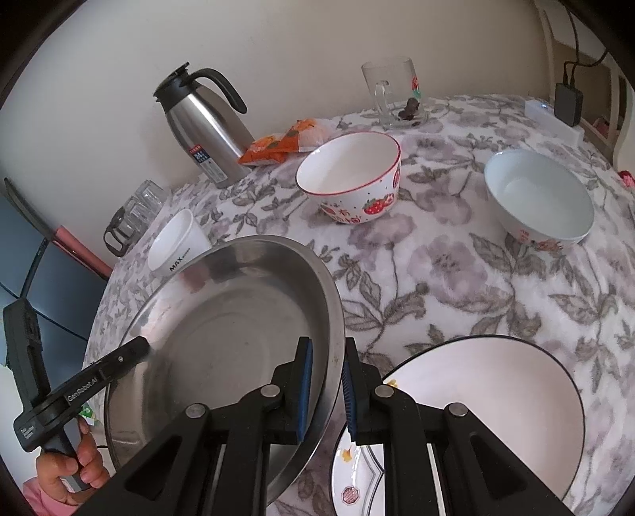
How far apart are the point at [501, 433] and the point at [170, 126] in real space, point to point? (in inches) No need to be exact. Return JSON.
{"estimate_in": 24}

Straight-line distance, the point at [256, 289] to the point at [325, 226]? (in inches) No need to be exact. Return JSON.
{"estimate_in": 5}

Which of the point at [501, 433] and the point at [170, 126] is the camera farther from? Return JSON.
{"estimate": "point at [170, 126]"}

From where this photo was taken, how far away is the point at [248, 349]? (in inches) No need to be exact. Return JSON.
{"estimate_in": 7}

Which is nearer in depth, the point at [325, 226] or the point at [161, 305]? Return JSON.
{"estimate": "point at [161, 305]"}

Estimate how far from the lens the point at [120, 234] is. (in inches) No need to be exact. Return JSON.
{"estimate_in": 22}

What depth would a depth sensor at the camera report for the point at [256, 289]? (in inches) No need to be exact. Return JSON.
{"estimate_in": 8}

